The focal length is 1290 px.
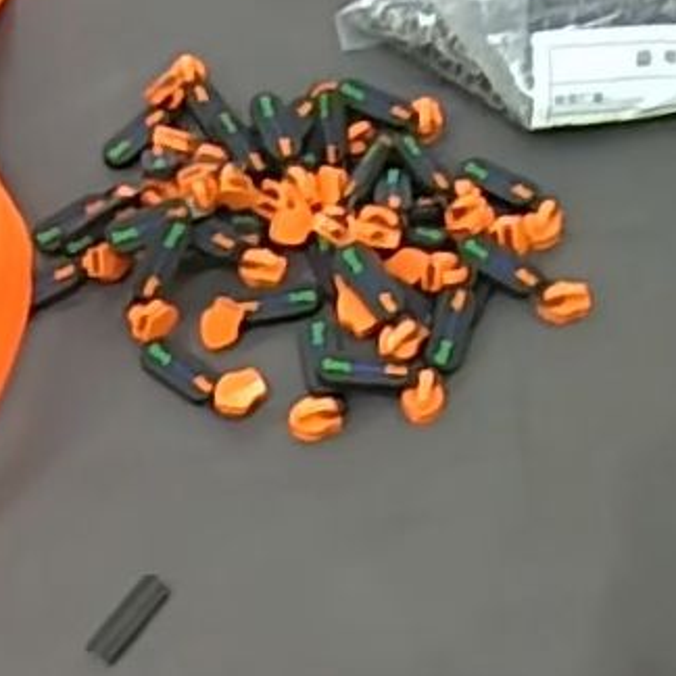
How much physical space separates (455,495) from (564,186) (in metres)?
0.11

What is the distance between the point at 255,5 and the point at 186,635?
217 mm

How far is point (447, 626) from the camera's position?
32.6 centimetres

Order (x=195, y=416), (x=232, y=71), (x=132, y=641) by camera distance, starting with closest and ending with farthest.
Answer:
(x=132, y=641)
(x=195, y=416)
(x=232, y=71)

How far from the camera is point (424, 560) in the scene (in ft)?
1.10

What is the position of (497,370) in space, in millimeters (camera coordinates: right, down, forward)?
(44, 9, 365)

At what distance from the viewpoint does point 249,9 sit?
1.422ft

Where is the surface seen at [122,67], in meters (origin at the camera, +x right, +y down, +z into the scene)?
(-0.072, -0.091, 0.425)

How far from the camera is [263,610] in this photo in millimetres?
329

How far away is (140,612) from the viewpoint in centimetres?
32.6

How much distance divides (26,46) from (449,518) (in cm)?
21.7

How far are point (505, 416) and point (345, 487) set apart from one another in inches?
1.95

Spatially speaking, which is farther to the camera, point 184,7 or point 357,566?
point 184,7

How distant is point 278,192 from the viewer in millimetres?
383

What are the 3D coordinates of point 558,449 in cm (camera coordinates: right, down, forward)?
(5.9, 3.0, 35.6)

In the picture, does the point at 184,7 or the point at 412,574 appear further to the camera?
the point at 184,7

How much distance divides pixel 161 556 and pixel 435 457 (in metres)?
0.08

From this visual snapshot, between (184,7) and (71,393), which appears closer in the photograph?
(71,393)

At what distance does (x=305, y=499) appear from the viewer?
1.128ft

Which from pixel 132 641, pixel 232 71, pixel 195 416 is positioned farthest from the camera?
pixel 232 71

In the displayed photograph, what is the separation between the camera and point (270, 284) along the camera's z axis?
375 millimetres

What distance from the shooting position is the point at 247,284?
37.6cm

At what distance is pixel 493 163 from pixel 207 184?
90 millimetres
